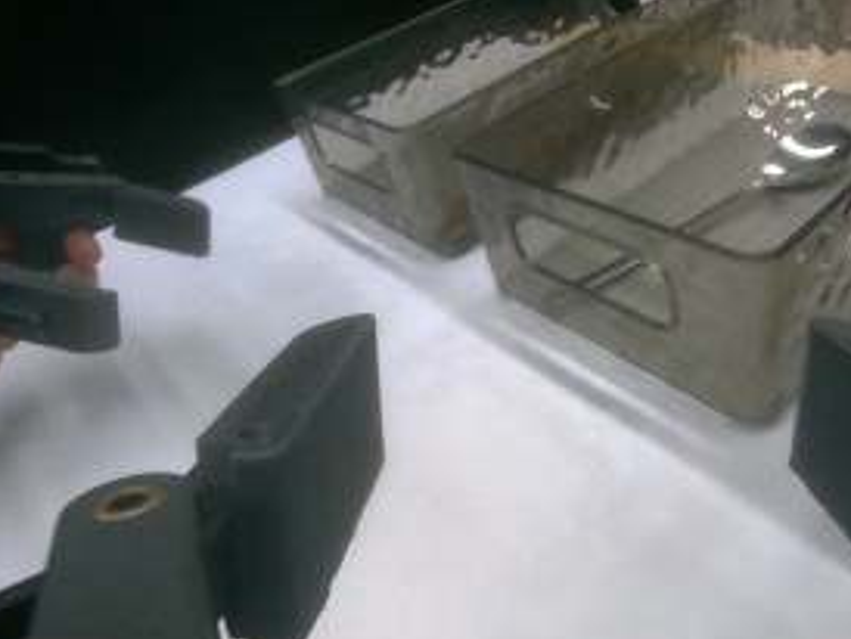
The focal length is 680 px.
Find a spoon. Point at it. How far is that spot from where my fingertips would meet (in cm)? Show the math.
Where the fingertips would meet: pixel (580, 353), depth: about 11.2 cm
Spoon: pixel (784, 159), depth: about 33.7 cm
Ahead = object depth - fingertip depth = 33.7 - 11.2 = 22.5 cm
Right of the fingertips: about 12.0 cm
Down from the fingertips: about -8.4 cm
Distance = sqrt(ahead^2 + right^2 + down^2) = sqrt(22.5^2 + 12.0^2 + (-8.4)^2) = 26.8 cm
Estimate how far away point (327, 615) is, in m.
0.216
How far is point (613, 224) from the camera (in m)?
0.224
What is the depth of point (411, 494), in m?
0.246
